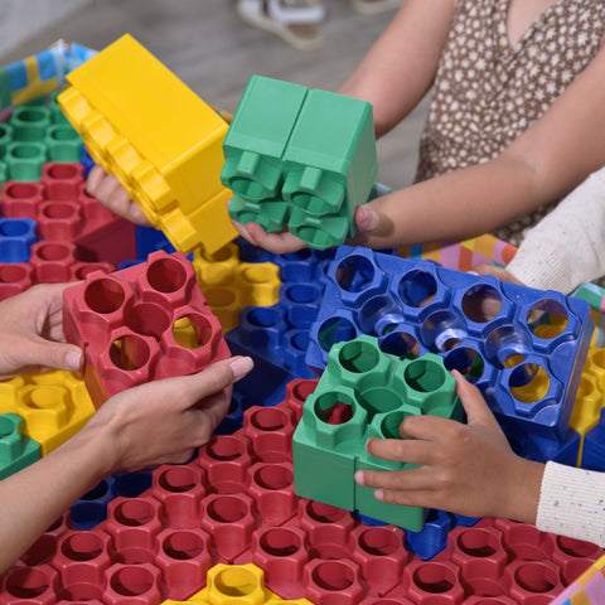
Q1. Judging from the image, how far is the blue block with holes @ (463, 332) from the yellow building block @ (153, 143)?
A1. Approx. 0.245 m.

Q2. Guess how far the yellow building block @ (153, 143) is from the lens.
A2. Approx. 0.946 m.

Q3. Order the spot at (441, 77) and the red block with holes @ (141, 324) by distance to the camera: which is closest?
A3. The red block with holes @ (141, 324).

Q4. Measure the straight-line distance from the red block with holes @ (141, 324) to the green building block @ (361, 416).
A4. Approx. 0.173 m.

